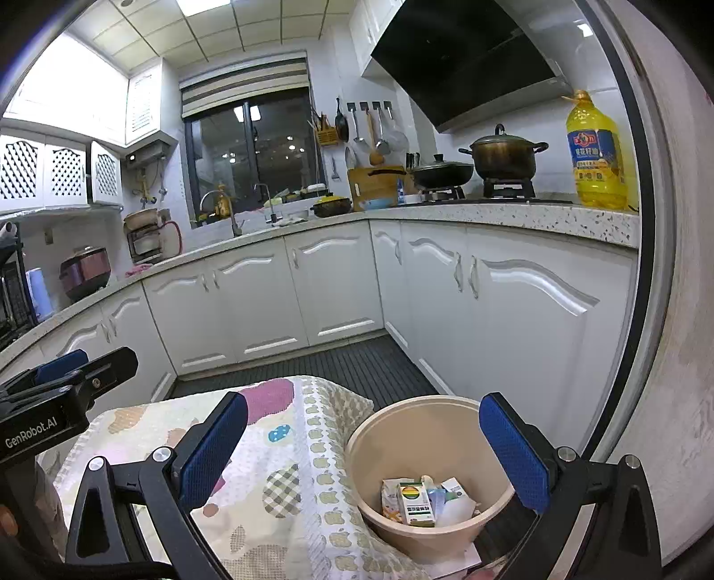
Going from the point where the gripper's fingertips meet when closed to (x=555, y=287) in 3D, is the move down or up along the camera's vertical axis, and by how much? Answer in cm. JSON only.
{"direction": "up", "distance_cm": 8.8}

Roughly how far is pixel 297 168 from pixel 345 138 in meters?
0.466

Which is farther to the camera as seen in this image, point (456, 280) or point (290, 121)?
point (290, 121)

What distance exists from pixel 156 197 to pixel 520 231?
225.4 cm

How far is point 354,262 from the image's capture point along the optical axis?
150.6cm

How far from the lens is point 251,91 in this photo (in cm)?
149.6

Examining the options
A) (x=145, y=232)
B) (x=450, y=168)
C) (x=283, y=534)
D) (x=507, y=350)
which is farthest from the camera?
(x=145, y=232)

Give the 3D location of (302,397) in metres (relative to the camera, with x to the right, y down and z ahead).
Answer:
(-0.091, 0.129, 0.422)

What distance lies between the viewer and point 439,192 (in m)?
1.190

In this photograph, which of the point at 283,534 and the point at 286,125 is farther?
the point at 286,125

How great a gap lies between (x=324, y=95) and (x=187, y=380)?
2.195 meters

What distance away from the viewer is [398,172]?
44.89 inches

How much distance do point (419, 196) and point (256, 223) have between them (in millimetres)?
1084

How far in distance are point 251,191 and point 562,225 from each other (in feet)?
6.731

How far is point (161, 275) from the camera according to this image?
1.260 m

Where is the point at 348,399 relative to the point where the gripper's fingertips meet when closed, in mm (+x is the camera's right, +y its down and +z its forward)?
(-21, 122, 387)

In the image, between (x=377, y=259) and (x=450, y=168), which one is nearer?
(x=450, y=168)

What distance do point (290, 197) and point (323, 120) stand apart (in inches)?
25.03

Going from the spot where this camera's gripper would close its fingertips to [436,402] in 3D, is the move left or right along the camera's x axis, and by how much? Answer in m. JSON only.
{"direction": "right", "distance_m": 0.137}

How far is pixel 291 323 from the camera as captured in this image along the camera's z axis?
5.081ft

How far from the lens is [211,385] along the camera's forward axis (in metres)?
1.424

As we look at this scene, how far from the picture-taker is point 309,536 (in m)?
0.201

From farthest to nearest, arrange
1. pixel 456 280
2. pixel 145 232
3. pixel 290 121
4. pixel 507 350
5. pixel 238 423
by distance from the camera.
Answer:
pixel 290 121 > pixel 145 232 > pixel 456 280 > pixel 507 350 > pixel 238 423

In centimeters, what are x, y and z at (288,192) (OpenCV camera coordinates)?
(-52.7, -92.3, 185.2)

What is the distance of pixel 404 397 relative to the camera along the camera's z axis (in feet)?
3.716

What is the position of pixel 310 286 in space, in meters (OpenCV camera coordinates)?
(-0.268, -0.168, 1.496)

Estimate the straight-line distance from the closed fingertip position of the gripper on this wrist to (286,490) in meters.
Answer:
0.220
